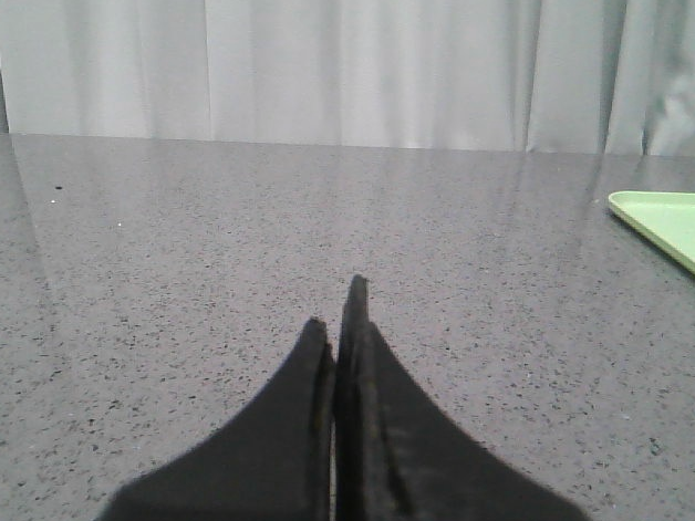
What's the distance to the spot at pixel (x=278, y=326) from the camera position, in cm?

31.3 cm

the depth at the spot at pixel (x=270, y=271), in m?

0.380 m

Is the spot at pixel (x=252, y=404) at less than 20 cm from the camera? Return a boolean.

true

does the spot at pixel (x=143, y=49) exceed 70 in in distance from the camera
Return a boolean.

false

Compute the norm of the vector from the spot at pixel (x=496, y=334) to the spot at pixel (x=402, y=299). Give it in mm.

64 mm

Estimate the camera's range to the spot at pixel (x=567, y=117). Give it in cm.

73.6 cm

